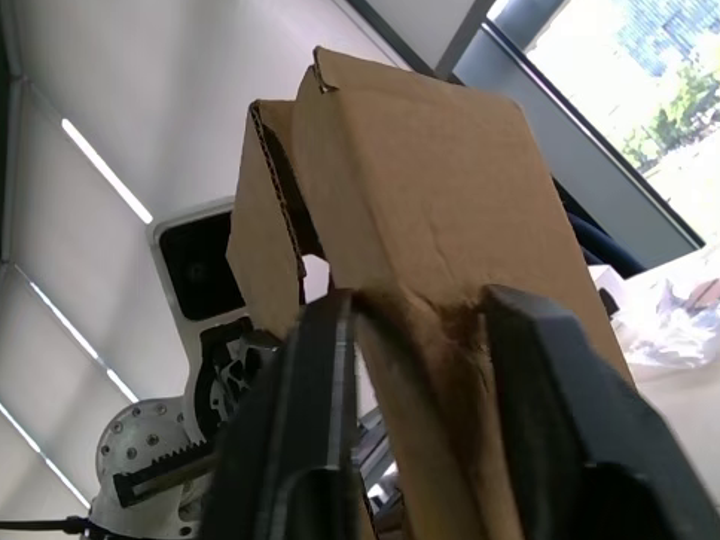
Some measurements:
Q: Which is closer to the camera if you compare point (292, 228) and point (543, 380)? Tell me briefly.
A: Looking at point (292, 228) and point (543, 380), what sits nearer the lens is point (543, 380).
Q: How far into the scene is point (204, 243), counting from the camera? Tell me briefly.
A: The range from the camera to point (204, 243) is 9.0 inches.
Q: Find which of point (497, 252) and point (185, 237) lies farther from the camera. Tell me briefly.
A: In this photo, of point (497, 252) and point (185, 237), the more distant one is point (185, 237).
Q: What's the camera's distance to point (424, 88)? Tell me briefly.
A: The range from the camera to point (424, 88) is 4.8 inches.
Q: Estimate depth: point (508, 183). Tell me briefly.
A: In camera coordinates, point (508, 183) has a depth of 4.9 inches.
